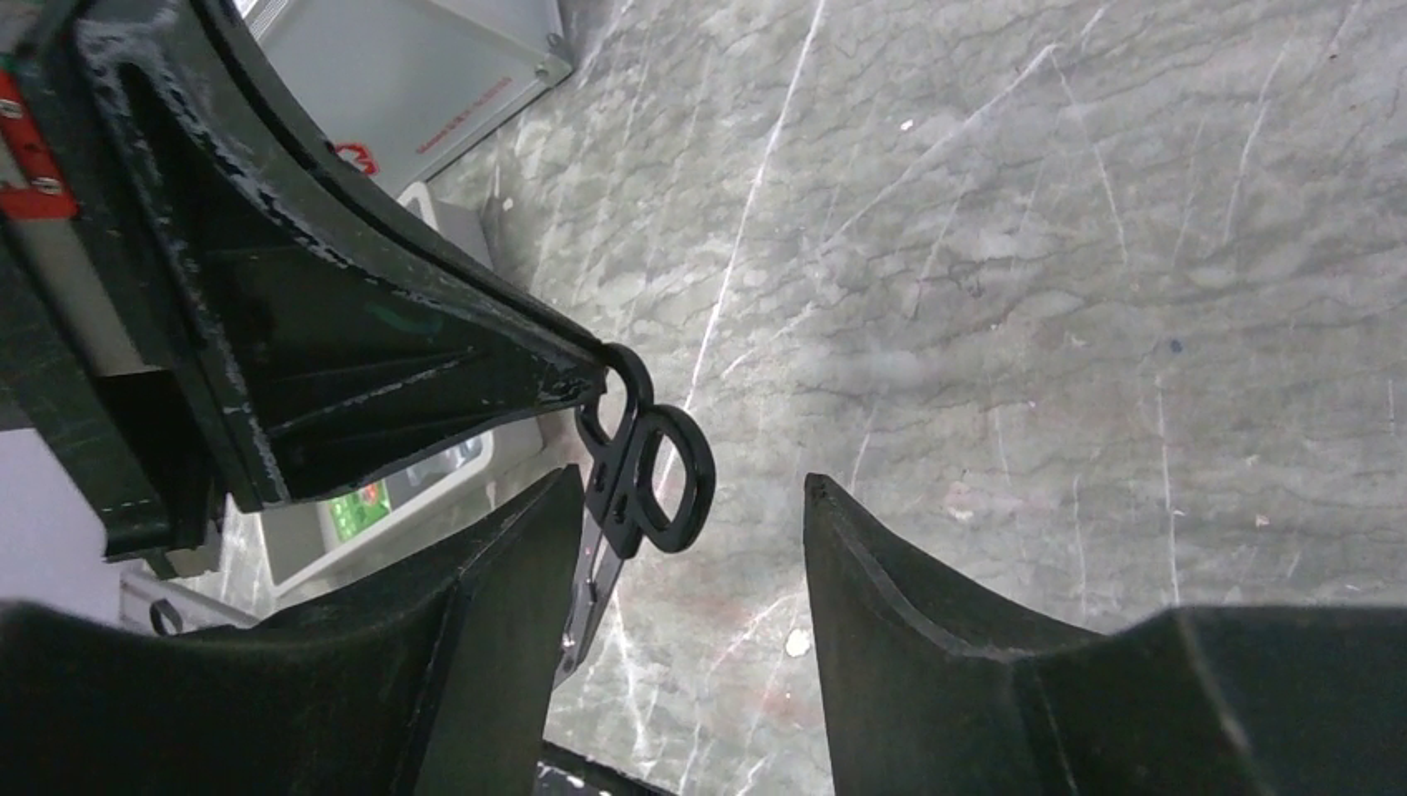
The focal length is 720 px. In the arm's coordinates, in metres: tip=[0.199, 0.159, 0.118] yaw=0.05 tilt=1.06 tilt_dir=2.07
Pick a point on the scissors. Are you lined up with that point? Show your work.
Scissors: pixel (628, 518)
Where the gripper would land if lowered straight down: (902, 461)
Offset right in the image: about -0.033 m
Offset up in the image: about -0.011 m
Image right, in the arm's axes = (cos(yaw), sin(yaw)) = (cos(0.05), sin(0.05)) = (0.999, 0.050)
Image up, in the arm's axes = (-sin(yaw), cos(yaw)) = (-0.050, 0.999)
Move = offset right * image right + offset up * image up = -0.033 * (0.999, 0.050) + (-0.011) * (-0.050, 0.999) = (-0.032, -0.013) m
New position = tip + move = (0.199, 0.159) + (-0.032, -0.013) = (0.167, 0.146) m
Distance to move = sqrt((-0.032)^2 + (-0.013)^2) = 0.035 m
Lined up (within 0.02 m)? 0.035 >= 0.02, so no
